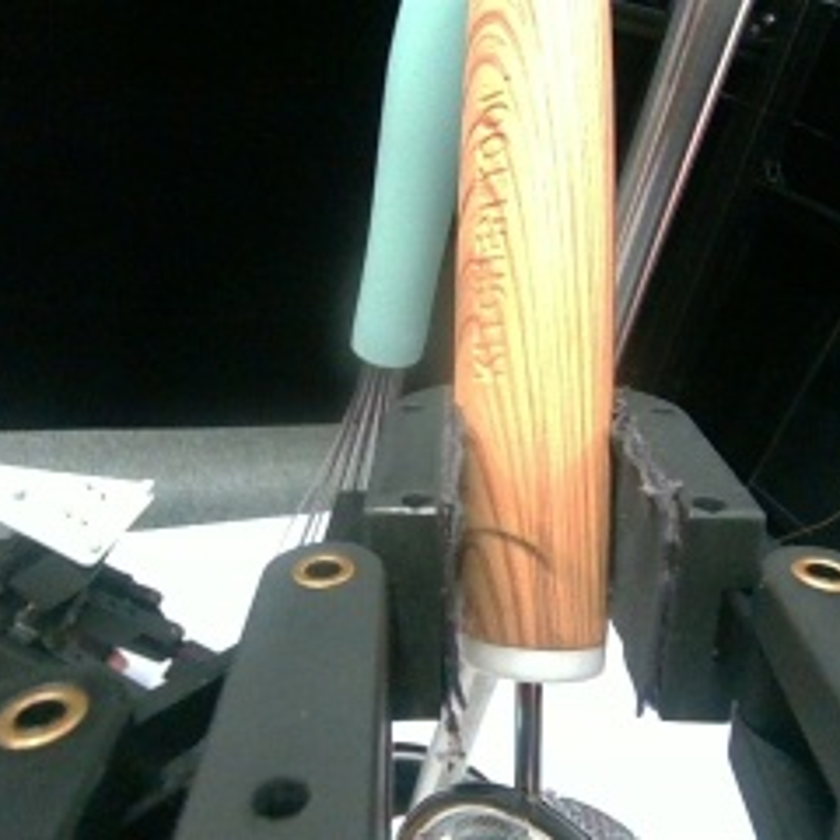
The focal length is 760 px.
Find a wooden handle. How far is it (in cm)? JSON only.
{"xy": [537, 351], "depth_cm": 9.6}
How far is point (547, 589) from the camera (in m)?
0.094
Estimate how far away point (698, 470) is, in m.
0.083
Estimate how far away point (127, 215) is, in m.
1.183
